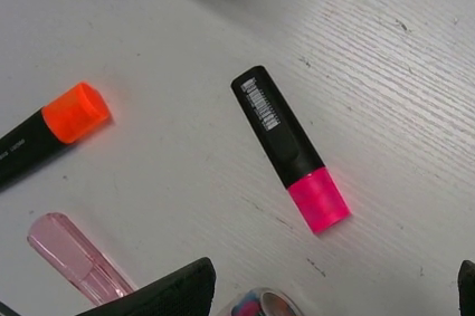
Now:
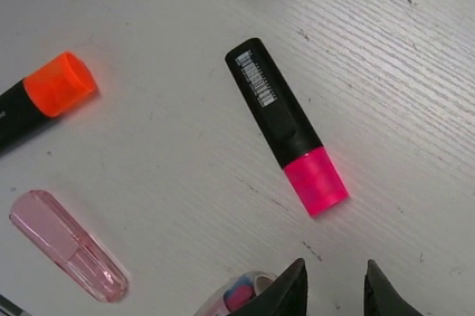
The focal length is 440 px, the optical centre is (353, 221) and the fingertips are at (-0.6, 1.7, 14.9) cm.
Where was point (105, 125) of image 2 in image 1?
[118, 150]
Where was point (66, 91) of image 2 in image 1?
[81, 118]
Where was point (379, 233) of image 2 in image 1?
[380, 249]
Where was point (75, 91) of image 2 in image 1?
[90, 118]
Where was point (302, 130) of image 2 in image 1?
[305, 151]
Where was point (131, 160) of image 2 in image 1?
[142, 182]
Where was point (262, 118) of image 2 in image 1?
[266, 141]
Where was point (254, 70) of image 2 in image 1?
[258, 96]
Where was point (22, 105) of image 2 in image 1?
[40, 133]
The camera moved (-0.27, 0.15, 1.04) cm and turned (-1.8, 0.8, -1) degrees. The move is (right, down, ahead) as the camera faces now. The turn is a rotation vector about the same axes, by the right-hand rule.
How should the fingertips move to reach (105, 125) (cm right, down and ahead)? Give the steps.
Same point in image 1: (118, 150)
Lens distortion: small
Without the rotation = (118, 150) rotated by (1.8, -0.8, 1) degrees = (110, 131)
Disparity in y = 131 − 125 = 6 px, too small to triangulate
Depth by eye ≈ 26.9 cm
Right of the camera ≈ -15.4 cm
Down from the camera ≈ -5.9 cm
From the fingertips = (right, down, depth) − fingertips = (-15.4, -5.9, 26.9) − (-0.6, 1.7, 14.9) = (-14.8, -7.6, 12.0) cm
Would the fingertips close on that exact spot? no
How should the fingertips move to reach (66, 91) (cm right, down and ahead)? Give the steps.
Same point in image 1: (81, 118)
Lens distortion: small
Without the rotation = (81, 118) rotated by (1.8, -0.8, 1) degrees = (72, 97)
Disparity in x = 72 − 66 = 6 px, too small to triangulate
Depth by eye ≈ 25.5 cm
Right of the camera ≈ -16.9 cm
Down from the camera ≈ -7.7 cm
From the fingertips = (right, down, depth) − fingertips = (-16.9, -7.7, 25.5) − (-0.6, 1.7, 14.9) = (-16.3, -9.4, 10.6) cm
Would the fingertips close on that exact spot? no
